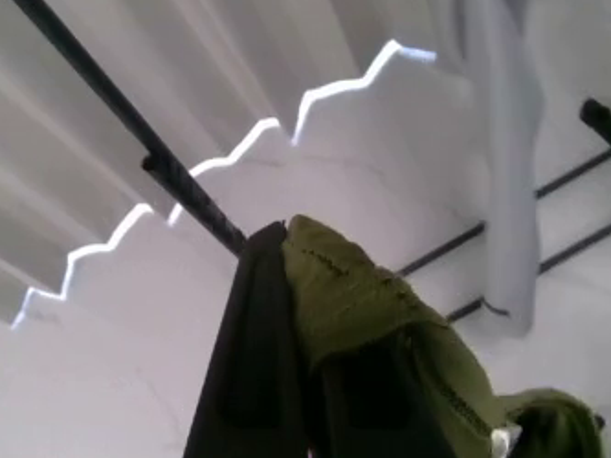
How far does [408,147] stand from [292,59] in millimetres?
354

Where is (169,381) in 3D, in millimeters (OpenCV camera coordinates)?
(-331, 372, 1391)

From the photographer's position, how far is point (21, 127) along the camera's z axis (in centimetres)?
127.3

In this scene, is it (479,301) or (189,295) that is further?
(189,295)

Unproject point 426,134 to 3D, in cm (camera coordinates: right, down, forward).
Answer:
(28.7, -22.8, 149.3)

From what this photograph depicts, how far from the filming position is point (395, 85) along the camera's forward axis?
1599 mm

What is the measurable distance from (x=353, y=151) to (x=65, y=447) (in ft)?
3.437

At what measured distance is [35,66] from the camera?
1.186 meters

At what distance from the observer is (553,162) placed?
4.409ft

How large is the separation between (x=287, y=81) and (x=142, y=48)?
0.388 meters

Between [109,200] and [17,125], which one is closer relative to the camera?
[17,125]

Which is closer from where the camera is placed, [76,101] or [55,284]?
[76,101]

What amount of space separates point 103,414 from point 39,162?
25.30 inches

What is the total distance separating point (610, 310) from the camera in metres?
1.167

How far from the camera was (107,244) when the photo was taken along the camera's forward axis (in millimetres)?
1671

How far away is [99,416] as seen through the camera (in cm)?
140.5

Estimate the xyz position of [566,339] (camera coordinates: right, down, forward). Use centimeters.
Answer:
(48.7, 21.2, 116.6)

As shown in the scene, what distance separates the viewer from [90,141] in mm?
1370

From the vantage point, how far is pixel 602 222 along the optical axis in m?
1.251

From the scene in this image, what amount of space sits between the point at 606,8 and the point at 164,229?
1.225 metres
